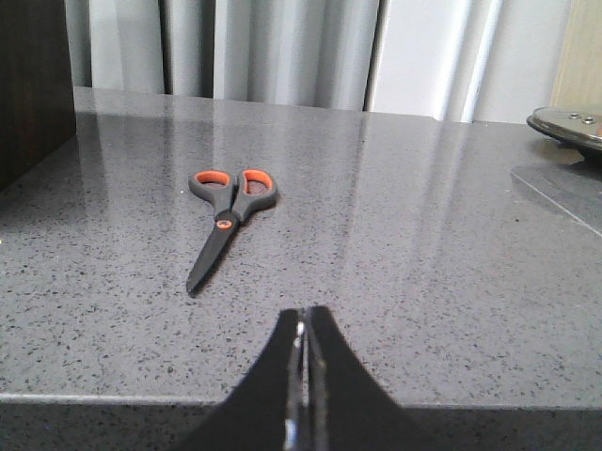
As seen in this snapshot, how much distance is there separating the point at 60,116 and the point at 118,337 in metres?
0.319

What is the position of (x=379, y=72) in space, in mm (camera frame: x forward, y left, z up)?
(764, -124, 236)

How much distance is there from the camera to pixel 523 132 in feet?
2.524

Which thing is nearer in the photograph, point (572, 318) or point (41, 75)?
point (572, 318)

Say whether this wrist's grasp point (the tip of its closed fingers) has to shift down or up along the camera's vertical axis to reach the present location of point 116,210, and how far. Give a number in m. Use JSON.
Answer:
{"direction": "up", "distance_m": 0.035}

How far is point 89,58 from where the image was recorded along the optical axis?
737 mm

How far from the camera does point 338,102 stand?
79.0 cm

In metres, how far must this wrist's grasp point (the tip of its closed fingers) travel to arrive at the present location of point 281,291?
0.168

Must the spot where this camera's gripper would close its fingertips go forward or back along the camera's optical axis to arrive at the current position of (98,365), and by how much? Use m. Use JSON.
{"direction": "forward", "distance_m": 0.097}

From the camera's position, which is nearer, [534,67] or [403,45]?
[403,45]

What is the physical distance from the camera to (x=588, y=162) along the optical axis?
2.070ft

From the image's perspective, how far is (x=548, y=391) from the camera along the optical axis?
0.756 feet

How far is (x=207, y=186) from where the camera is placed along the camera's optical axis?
42.4cm

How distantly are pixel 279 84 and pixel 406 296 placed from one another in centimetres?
55.6

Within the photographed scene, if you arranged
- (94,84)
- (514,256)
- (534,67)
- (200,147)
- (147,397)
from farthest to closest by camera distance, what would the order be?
(534,67) → (94,84) → (200,147) → (514,256) → (147,397)

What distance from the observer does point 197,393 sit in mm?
206

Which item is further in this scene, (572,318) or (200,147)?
(200,147)

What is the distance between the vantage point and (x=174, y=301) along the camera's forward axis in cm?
26.3

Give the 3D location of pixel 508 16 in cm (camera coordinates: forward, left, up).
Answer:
(74.8, -32.8, 32.1)

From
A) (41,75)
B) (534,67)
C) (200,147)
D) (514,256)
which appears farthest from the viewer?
(534,67)

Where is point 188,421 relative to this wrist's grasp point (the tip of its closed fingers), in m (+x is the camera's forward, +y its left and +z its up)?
(0.087, 0.052, -0.059)

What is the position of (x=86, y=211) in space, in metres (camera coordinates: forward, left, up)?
(0.352, 0.166, 0.003)

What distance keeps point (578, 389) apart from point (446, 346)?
66 mm

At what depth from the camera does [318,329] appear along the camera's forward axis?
0.324ft

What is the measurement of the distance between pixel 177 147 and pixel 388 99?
1.345 ft

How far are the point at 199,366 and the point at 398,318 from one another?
0.386 feet

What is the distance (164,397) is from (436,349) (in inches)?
5.53
